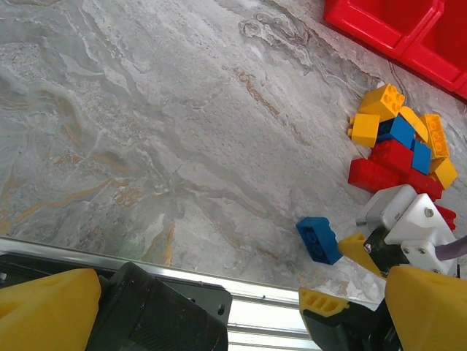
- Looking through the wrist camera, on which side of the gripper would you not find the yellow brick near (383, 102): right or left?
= left
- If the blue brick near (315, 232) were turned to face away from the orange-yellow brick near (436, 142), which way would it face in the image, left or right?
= left
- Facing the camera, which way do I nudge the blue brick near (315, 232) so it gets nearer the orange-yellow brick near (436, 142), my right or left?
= left
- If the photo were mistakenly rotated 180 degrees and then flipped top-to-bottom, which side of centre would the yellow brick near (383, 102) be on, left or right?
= left
